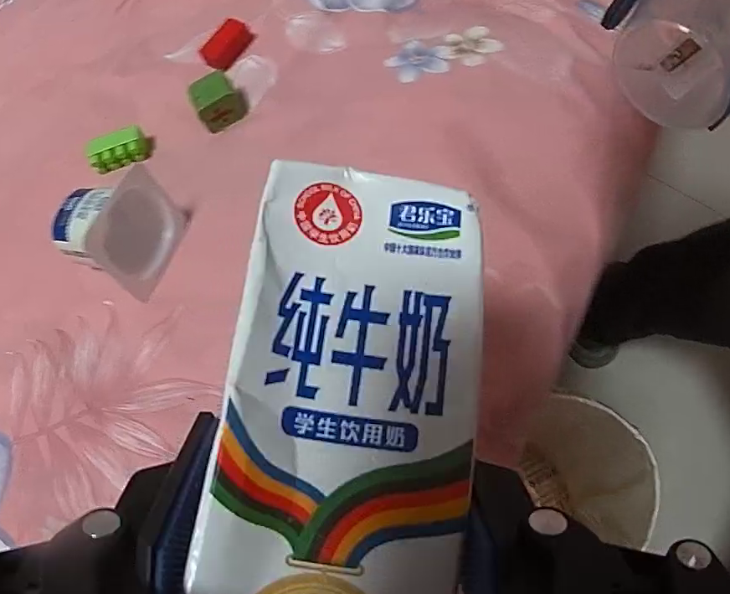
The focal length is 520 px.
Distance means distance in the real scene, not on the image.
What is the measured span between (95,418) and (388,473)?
239mm

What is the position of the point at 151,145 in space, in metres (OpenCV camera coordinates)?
(-0.159, -0.114, 0.348)

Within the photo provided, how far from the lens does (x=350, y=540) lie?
0.08 m

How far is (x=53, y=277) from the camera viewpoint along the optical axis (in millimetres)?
305

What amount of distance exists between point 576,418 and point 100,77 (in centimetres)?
58.7

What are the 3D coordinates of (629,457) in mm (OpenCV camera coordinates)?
(286, 171, 481)

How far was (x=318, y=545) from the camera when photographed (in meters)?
0.08

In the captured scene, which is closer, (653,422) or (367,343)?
(367,343)

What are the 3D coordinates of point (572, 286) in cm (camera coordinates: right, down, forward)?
(11.4, -0.6, 26.5)

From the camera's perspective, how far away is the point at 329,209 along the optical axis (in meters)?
0.11

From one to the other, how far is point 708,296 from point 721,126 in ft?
2.53

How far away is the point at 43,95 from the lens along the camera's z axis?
1.298 ft

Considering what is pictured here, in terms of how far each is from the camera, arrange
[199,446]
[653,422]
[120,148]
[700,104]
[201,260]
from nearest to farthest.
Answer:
[199,446], [700,104], [201,260], [120,148], [653,422]

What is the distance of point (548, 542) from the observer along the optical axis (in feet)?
0.24

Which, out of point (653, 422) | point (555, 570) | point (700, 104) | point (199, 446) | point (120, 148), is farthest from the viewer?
point (653, 422)

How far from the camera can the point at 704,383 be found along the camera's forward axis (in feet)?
2.42

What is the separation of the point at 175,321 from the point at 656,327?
567mm

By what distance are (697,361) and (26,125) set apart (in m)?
1.00

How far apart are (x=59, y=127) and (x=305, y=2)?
237mm

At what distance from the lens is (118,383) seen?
268mm

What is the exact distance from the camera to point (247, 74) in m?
0.36

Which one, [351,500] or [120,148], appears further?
[120,148]

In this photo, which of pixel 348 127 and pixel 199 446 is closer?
pixel 199 446
